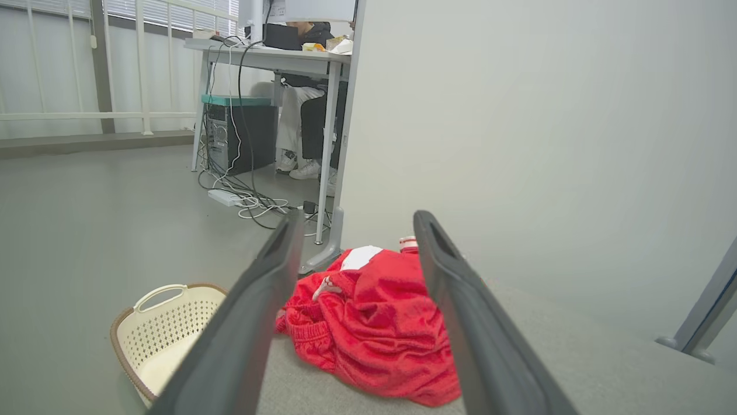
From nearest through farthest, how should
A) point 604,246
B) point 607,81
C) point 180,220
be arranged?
point 607,81, point 604,246, point 180,220

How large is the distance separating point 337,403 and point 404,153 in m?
0.70

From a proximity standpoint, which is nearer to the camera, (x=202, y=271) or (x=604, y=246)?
(x=604, y=246)

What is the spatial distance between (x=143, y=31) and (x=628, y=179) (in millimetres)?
2774

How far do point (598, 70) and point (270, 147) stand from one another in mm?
1884

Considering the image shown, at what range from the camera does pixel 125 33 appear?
1860mm

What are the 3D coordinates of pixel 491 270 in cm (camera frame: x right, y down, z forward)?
(35.1, 17.9, 82.1)

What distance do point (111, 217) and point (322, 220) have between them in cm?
94.5

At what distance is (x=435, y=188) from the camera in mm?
851

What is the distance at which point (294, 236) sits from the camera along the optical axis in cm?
9.1

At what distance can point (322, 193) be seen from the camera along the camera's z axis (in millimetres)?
1175

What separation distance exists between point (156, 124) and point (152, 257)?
1700 mm

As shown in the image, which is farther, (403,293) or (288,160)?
(288,160)

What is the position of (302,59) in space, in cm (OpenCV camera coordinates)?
(-24.5, -55.0, 104.5)

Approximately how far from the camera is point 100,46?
5.812 feet

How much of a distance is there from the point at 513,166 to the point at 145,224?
4.684 ft

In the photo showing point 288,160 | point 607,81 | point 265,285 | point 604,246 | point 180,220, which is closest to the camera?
point 265,285

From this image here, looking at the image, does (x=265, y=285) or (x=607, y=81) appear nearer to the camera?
(x=265, y=285)

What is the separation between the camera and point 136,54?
1.96 metres

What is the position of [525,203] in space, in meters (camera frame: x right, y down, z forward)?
(0.405, -0.010, 0.734)

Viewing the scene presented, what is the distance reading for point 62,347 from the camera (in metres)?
0.66

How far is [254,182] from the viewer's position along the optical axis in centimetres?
177.0

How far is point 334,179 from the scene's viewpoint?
3.968 ft
